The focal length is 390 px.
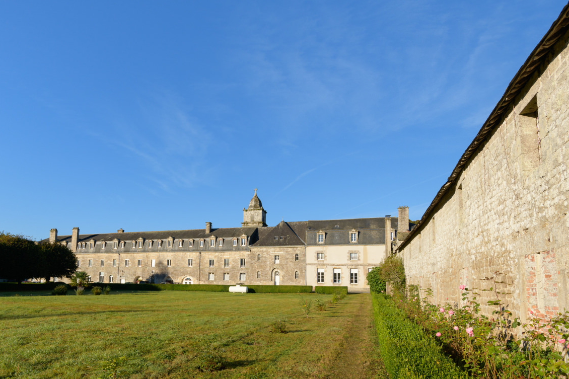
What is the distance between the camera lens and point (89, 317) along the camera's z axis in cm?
1531

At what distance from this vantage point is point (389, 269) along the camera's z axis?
80.5 feet

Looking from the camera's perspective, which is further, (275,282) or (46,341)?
(275,282)

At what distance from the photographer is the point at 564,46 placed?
4643 millimetres

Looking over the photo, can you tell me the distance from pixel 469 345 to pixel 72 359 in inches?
297

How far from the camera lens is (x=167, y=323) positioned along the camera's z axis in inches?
556

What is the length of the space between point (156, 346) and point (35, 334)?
12.9 feet

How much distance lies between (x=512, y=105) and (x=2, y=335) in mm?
13226

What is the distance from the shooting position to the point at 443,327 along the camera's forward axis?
7953 millimetres

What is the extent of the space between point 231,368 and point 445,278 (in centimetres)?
656

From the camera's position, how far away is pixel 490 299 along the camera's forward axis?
709cm

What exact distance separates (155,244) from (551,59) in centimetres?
5418

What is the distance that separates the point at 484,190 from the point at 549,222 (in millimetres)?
2715

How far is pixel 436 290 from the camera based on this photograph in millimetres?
12539

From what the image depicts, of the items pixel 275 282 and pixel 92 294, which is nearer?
pixel 92 294

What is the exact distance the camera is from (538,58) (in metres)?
5.08

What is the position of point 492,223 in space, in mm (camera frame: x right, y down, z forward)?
(3676, 596, 7032)

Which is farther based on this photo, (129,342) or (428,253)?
(428,253)

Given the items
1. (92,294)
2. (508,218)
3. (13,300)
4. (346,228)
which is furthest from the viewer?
(346,228)

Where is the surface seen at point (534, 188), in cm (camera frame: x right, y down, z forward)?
(334, -1, 534)

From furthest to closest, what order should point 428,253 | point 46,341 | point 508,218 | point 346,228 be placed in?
point 346,228, point 428,253, point 46,341, point 508,218

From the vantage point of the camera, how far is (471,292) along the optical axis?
324 inches

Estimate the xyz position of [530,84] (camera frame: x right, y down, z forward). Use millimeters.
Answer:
(3475, -1484, 5603)
